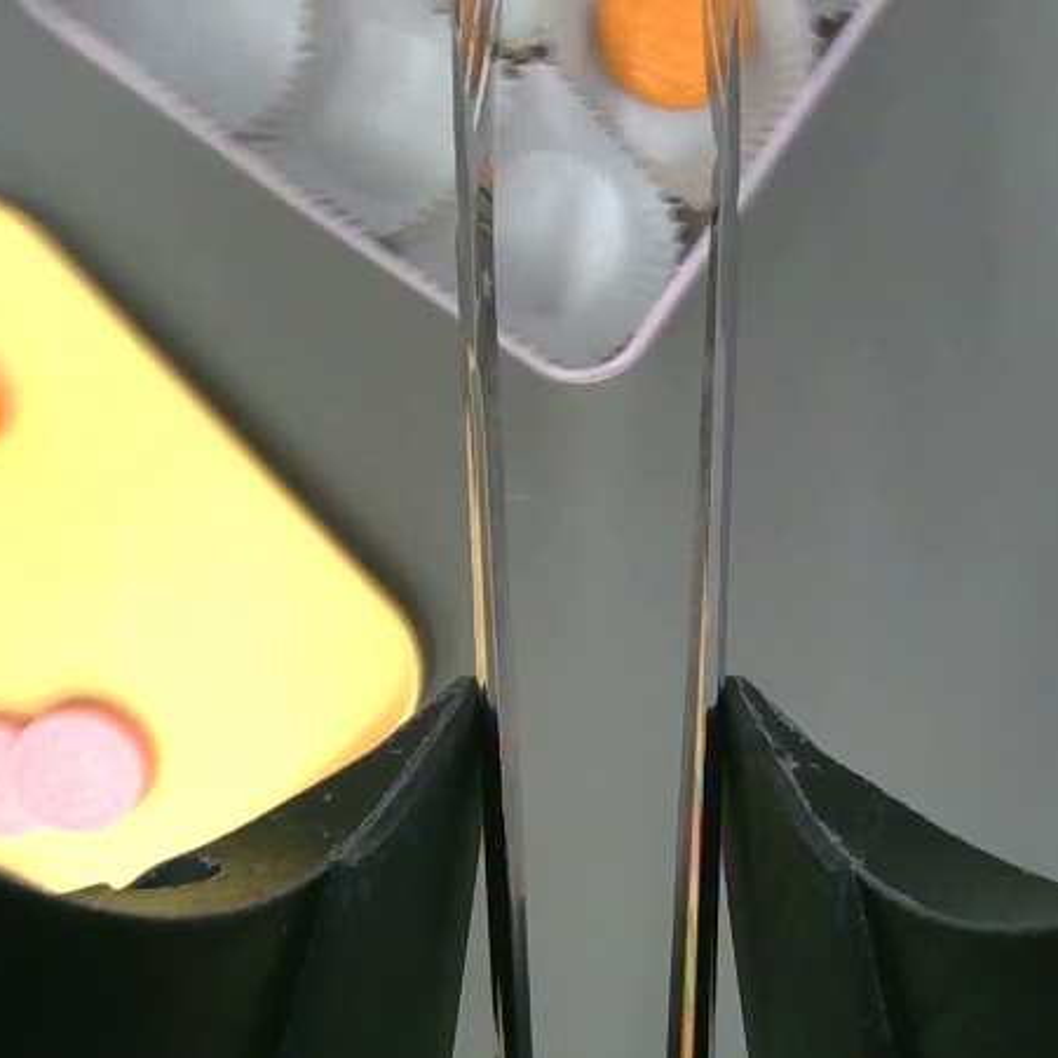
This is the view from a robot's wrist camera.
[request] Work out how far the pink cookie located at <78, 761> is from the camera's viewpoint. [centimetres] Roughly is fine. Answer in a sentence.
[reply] Along the camera's viewing axis, the pink cookie located at <78, 761> is 31 centimetres out.
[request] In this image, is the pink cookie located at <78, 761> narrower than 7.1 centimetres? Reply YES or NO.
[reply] YES
